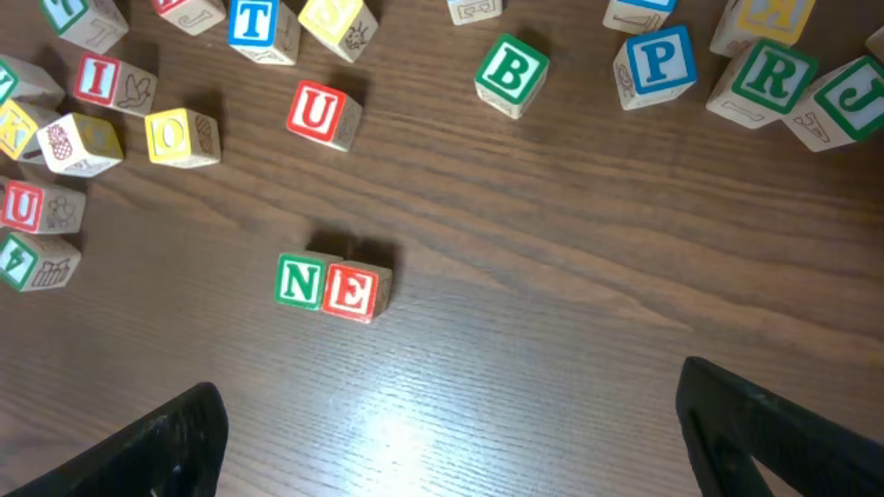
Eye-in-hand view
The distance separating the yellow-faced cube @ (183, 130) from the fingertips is 25.9 cm.
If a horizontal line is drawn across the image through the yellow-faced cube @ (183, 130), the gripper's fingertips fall below it.
